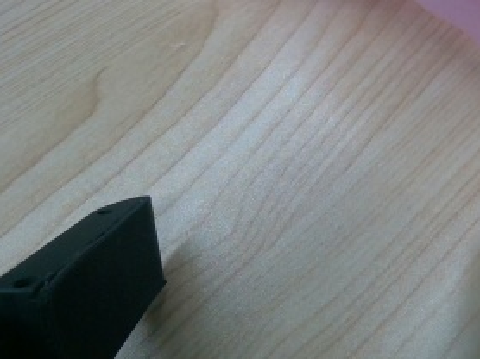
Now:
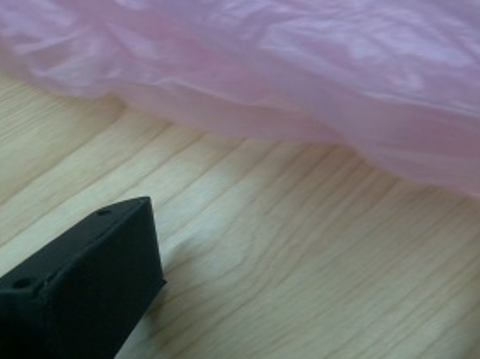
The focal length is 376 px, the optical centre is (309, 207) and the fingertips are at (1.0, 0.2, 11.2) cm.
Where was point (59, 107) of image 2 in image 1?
[35, 106]
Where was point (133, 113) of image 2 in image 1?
[108, 106]
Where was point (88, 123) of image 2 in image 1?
[62, 122]
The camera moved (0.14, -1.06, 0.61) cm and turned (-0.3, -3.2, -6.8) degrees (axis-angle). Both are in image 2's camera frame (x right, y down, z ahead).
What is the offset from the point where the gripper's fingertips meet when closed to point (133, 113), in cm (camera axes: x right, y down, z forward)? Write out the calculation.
Same point in image 1: (108, 106)
Lens distortion: small
With the camera's turn undone = (108, 106) rotated by (0.3, 3.2, 6.8) degrees = (147, 85)
Shift in y = 85 - 113 = -28 px
Pixels from centre = 85 - 207 = -122 px
Depth = (focal length × move down - pixels from centre × move ahead) / shift = (376 × (-1.06) - (-122) × 0.61) / (-28) = (-398.56 - (-74.42)) / (-28) = -324.14 / (-28) = 11.6 cm
Right of the camera = (x - centre x) × depth / focal length = (133 - 309) × 11.6 / 376 = -5.4 cm
Down from the camera = (y - centre y) × depth / focal length = (113 - 207) × 11.6 / 376 = -2.9 cm
From the fingertips = (right, down, depth) - fingertips = (-5.4, -2.9, 11.6) - (1.0, 0.2, 11.2) = (-6.4, -3.1, 0.4) cm
If I closed now, would that point be between the fingertips? no
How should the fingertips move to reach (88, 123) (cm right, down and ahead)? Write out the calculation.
Same point in image 1: (62, 122)
Lens distortion: small
With the camera's turn undone = (62, 122) rotated by (0.3, 3.2, 6.8) degrees = (102, 96)
Shift in y = 96 - 123 = -27 px
Pixels from centre = 96 - 207 = -111 px
Depth = (focal length × move down - pixels from centre × move ahead) / shift = (376 × (-1.06) - (-111) × 0.61) / (-27) = (-398.56 - (-67.71)) / (-27) = -330.85 / (-27) = 12.3 cm
Right of the camera = (x - centre x) × depth / focal length = (88 - 309) × 12.3 / 376 = -7.2 cm
Down from the camera = (y - centre y) × depth / focal length = (123 - 207) × 12.3 / 376 = -2.7 cm
From the fingertips = (right, down, depth) - fingertips = (-7.2, -2.7, 12.3) - (1.0, 0.2, 11.2) = (-8.2, -2.9, 1.1) cm
If I closed now, would that point be between the fingertips? no
